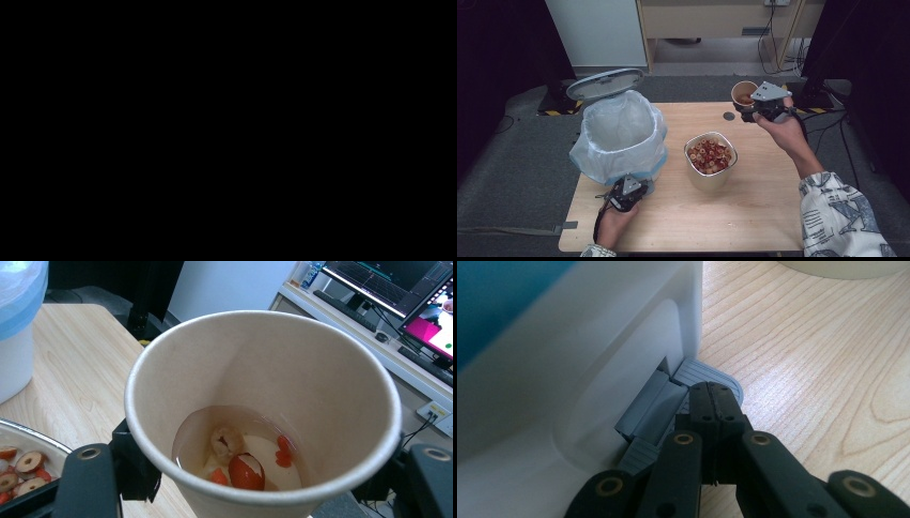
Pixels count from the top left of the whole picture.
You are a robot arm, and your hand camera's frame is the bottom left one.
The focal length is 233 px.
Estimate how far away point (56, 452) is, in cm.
18.7
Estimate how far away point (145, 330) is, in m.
1.66
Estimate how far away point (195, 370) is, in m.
0.11
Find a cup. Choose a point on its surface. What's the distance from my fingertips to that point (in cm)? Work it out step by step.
Where the fingertips would meet: at (244, 407), depth ≈ 11.2 cm
Cup: at (298, 368), depth ≈ 11.2 cm
Forward = object depth − fingertip depth = 11.2 − 11.2 = 0.0 cm
Right of the fingertips ≈ 2.6 cm
Down from the fingertips ≈ -1.9 cm
Straight-line distance = √(forward² + right² + down²) = √(0.0² + 2.6² + (-1.9)²) = 3.2 cm
